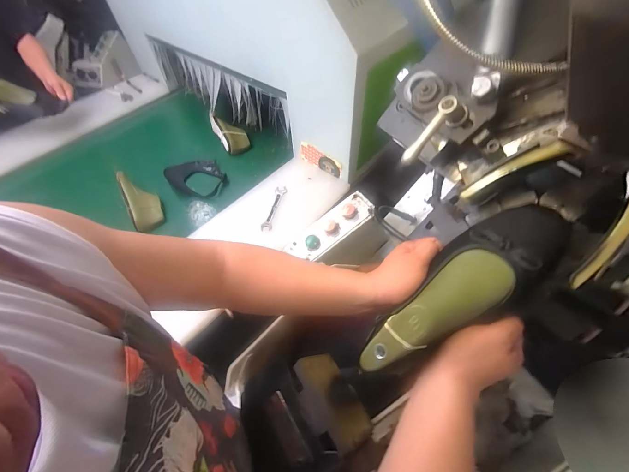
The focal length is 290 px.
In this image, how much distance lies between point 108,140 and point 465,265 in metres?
1.518

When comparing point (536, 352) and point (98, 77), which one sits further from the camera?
point (98, 77)

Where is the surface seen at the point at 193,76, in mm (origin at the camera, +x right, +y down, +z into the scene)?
(-480, -630, 1113)

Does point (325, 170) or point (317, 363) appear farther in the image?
point (325, 170)

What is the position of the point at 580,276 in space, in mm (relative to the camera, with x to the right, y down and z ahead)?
(245, 37, 274)

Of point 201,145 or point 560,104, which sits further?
point 201,145

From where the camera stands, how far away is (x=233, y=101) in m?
1.095

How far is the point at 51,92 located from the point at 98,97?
0.279m

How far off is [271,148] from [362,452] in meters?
0.979

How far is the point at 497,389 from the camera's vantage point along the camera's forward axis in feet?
2.200

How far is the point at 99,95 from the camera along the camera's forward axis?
1265mm

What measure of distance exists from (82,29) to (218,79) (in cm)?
103.5

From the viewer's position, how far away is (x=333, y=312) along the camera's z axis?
1.289 feet

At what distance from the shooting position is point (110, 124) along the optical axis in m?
1.276

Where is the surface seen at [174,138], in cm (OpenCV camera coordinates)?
(-66.6, -46.6, 134.1)

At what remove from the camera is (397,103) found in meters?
0.385

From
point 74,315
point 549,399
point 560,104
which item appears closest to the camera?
point 74,315

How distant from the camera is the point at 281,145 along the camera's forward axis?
106.8cm

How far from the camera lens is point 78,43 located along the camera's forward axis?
148.1 centimetres

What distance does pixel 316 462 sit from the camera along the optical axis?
33.6 centimetres

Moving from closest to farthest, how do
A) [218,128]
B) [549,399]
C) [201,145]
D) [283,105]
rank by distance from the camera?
[549,399] → [283,105] → [218,128] → [201,145]

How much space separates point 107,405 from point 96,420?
1.1cm

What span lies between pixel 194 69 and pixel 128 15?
1.271ft
